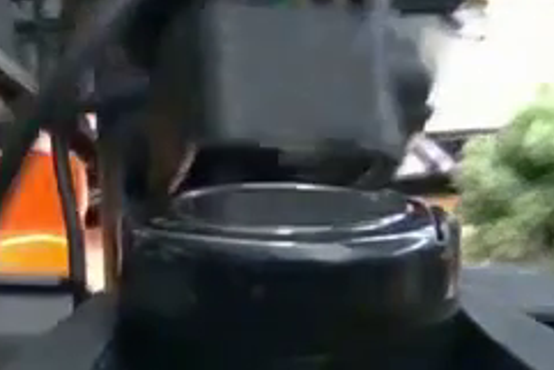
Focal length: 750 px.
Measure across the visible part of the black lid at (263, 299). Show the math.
Real size ≈ 3.9 cm
Edge pixels: (120, 290), (450, 312)
Size in the image = √((450 - 120)² + (312 - 290)²) = 331 px
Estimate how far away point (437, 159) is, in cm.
58.4
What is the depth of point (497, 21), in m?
3.648
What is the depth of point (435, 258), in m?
0.086
